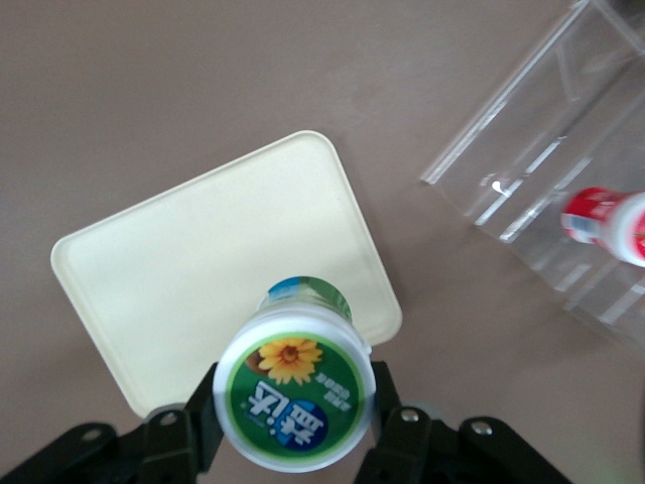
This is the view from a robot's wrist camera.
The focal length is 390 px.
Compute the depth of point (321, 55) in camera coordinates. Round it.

42 centimetres

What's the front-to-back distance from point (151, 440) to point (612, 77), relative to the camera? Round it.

31 centimetres

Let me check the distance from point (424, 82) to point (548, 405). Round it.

42 centimetres

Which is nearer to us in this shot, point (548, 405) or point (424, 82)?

Point (424, 82)

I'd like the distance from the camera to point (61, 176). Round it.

46 centimetres

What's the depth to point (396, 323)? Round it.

47 centimetres

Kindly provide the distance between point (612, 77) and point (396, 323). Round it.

35 centimetres

